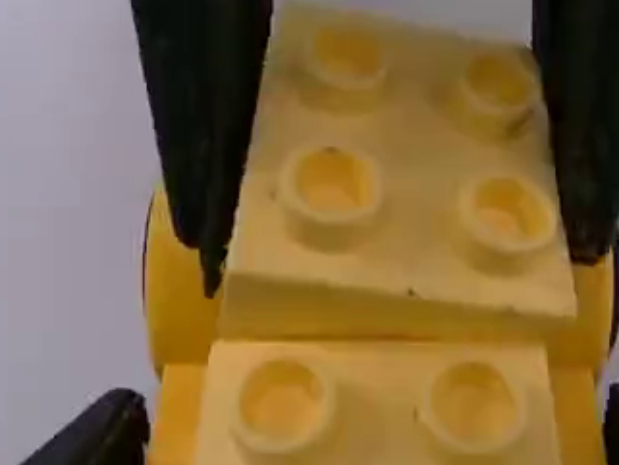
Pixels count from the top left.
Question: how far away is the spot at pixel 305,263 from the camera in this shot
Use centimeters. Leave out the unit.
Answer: 6.9

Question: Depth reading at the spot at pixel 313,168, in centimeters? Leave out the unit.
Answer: 7.3

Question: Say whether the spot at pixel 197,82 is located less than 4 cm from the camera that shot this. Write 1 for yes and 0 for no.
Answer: 0

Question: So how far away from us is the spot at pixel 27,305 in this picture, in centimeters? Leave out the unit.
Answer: 12.5

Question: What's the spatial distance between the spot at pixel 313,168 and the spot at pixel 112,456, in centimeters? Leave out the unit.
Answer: 3.7

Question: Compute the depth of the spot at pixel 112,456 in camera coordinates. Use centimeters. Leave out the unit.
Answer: 8.3

